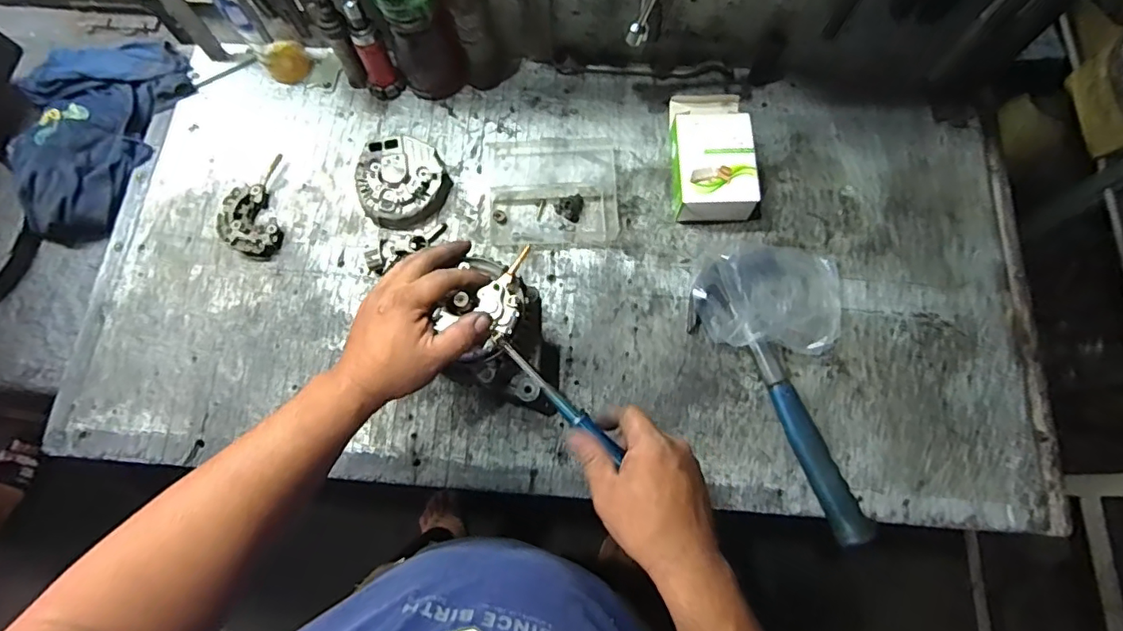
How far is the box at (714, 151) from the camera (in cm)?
69.4
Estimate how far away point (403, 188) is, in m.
0.68
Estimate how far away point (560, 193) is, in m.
0.70
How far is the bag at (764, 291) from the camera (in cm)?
64.1
